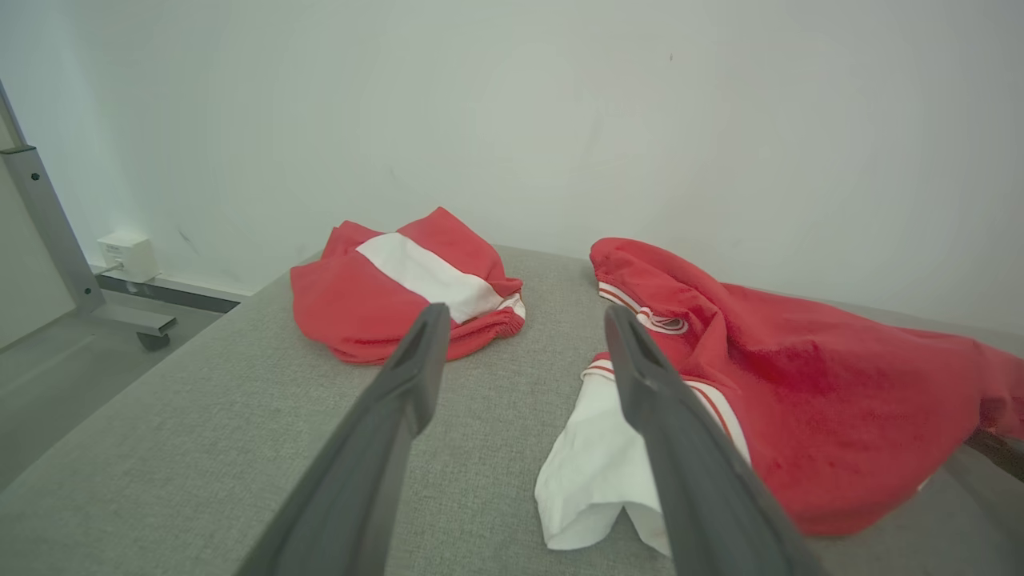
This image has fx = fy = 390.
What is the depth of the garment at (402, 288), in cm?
32.6
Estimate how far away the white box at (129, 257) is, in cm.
84.1
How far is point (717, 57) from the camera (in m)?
0.522
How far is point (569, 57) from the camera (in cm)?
54.9
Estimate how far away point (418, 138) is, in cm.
63.4
